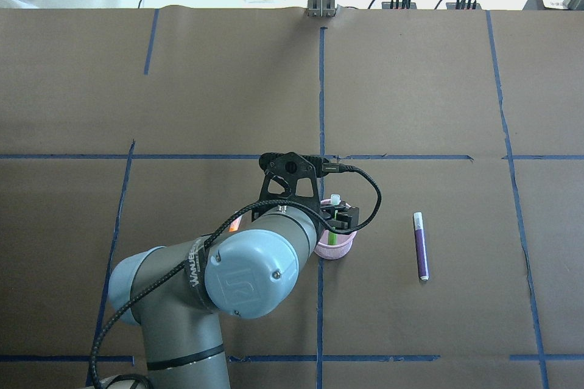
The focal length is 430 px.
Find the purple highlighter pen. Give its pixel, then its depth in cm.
(418, 217), 85.2 cm
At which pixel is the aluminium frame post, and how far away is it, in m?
(321, 3), 0.992 m
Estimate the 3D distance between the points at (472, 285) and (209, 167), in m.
0.575
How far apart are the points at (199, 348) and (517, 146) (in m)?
0.769
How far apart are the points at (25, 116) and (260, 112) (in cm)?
51.3
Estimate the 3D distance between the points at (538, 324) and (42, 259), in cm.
94.1
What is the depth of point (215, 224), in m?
0.845
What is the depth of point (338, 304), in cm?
79.0
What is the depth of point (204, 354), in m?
0.422
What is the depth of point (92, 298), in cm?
79.0
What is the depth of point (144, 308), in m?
0.416
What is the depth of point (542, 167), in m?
0.892
